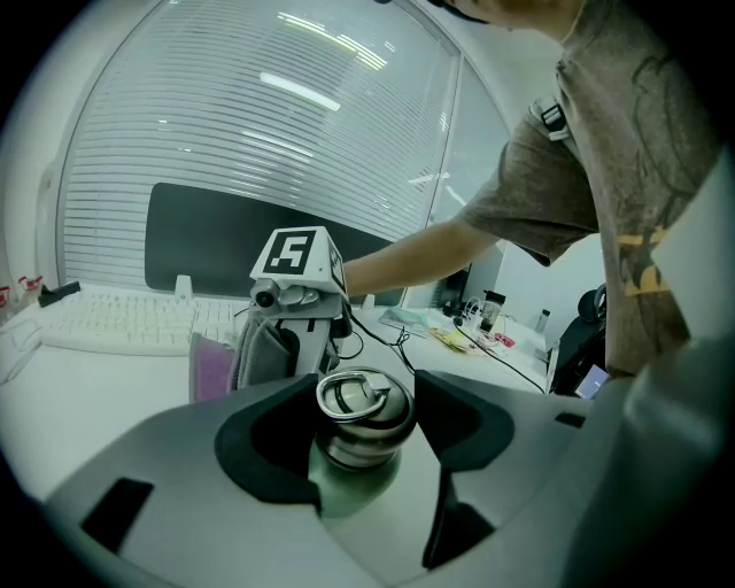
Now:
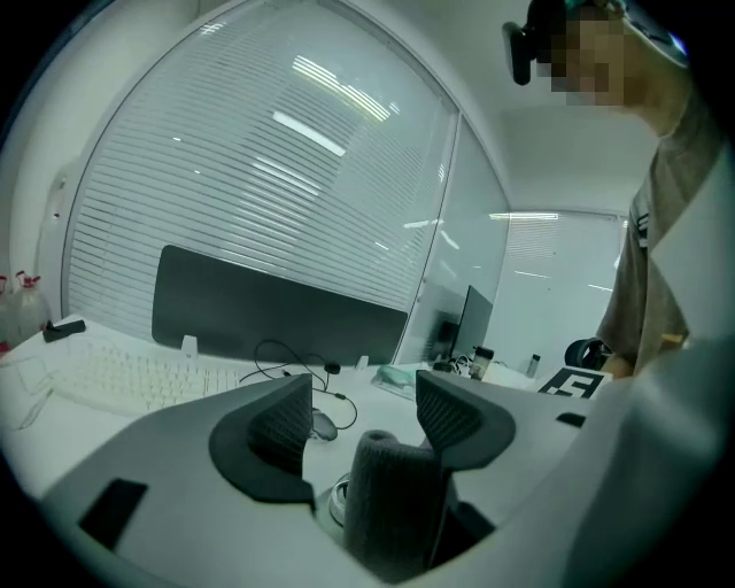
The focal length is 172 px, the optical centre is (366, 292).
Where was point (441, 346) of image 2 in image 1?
[450, 294]
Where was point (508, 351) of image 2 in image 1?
[517, 305]
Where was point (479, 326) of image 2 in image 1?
[489, 273]
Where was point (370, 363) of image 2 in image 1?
[377, 303]
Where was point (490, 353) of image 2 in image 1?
[502, 297]
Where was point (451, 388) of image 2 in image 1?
on the gripper
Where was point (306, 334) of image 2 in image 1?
hidden
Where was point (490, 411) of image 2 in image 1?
on the gripper
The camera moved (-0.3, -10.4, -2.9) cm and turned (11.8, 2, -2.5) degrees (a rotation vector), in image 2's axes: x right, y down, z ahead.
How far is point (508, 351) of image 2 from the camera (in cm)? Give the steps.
Match in image 1: (517, 305)
Lens distortion: too large to triangulate
Estimated depth ≈ 132.5 cm
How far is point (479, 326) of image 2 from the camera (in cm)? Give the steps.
Match in image 1: (489, 273)
Lens distortion: too large to triangulate
Estimated depth ≈ 101.5 cm
